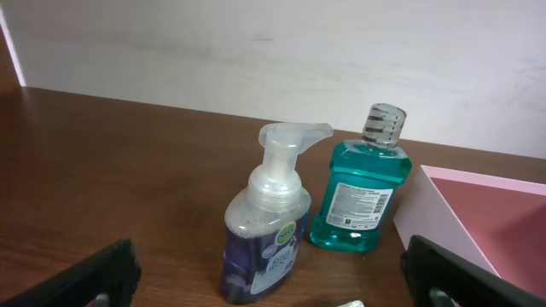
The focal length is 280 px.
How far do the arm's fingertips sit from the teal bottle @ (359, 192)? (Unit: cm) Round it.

20 cm

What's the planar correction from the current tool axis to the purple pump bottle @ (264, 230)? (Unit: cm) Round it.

1 cm to the left and 7 cm down

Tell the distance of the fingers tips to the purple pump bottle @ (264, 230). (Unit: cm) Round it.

11 cm

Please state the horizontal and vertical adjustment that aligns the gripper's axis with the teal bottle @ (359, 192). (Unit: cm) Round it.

9 cm to the right and 8 cm down

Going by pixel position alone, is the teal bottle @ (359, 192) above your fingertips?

yes

